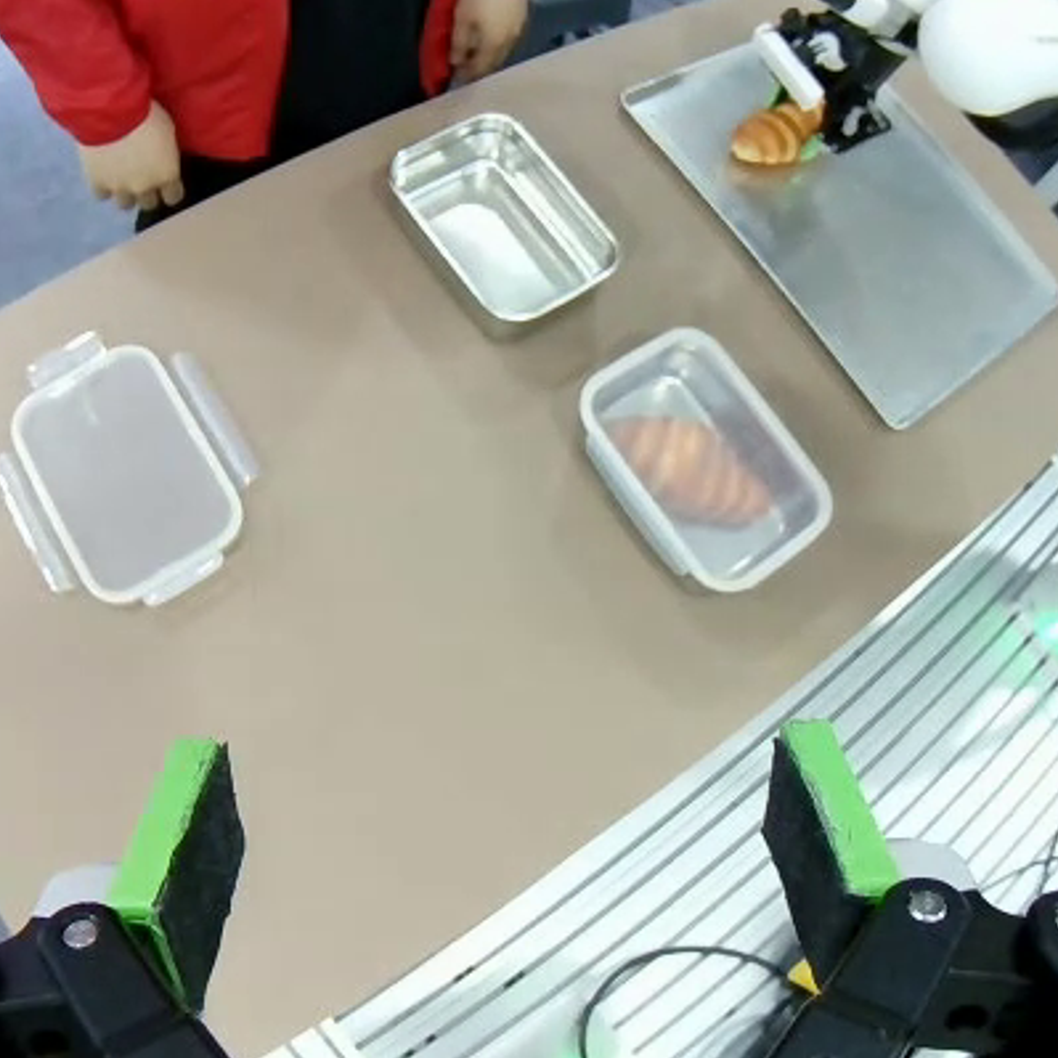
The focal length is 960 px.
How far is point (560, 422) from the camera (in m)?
0.749
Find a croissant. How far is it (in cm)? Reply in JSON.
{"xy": [682, 462], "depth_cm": 75.0}
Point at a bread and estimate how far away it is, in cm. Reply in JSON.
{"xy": [772, 136], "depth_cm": 83.8}
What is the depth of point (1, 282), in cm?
163.1
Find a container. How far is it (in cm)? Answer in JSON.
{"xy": [513, 237], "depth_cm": 79.8}
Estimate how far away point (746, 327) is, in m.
0.806
